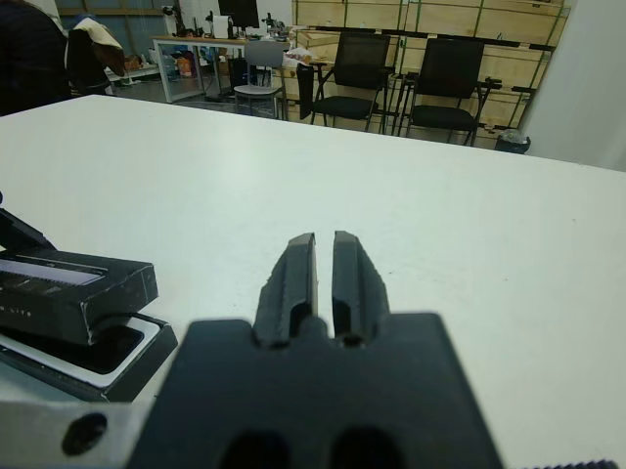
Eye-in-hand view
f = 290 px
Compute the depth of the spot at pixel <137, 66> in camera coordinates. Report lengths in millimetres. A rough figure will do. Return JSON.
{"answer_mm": 3797}

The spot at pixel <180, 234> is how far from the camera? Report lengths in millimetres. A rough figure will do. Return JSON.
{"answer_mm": 288}

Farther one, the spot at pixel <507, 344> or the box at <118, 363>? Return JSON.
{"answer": "spot at pixel <507, 344>"}

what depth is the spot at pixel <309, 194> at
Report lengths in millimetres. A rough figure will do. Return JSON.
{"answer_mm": 366}

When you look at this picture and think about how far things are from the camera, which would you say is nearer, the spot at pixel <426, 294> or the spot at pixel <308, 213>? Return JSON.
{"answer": "spot at pixel <426, 294>"}

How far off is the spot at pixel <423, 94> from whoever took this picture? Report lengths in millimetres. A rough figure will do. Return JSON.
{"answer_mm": 2385}

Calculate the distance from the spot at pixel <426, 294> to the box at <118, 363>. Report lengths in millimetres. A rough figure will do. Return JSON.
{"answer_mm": 214}

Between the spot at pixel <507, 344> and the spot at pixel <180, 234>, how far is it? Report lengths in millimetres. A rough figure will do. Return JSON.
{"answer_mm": 295}

